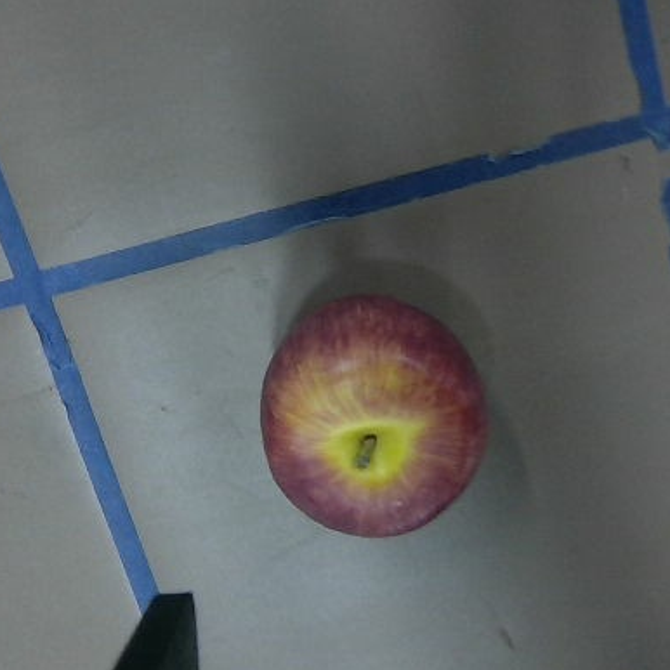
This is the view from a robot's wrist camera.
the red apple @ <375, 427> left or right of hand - left
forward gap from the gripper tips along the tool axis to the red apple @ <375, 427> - 3.6 in
